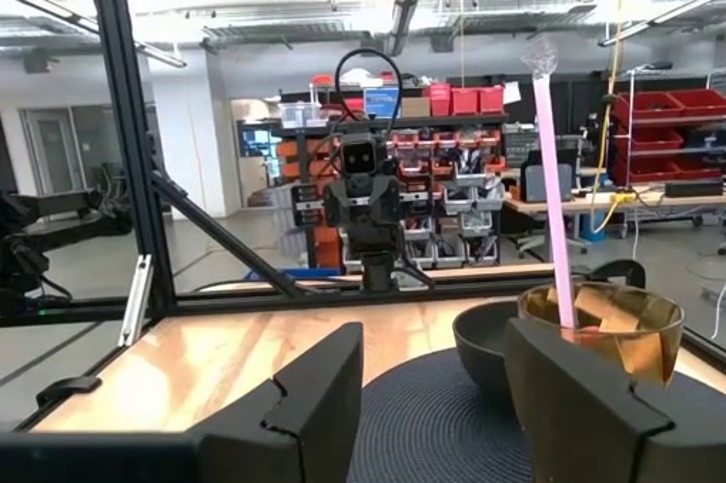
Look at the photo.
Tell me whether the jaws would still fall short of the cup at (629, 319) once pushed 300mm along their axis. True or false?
False.

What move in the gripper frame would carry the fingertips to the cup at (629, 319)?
Right by 6in, down by 3in, forward by 6in.

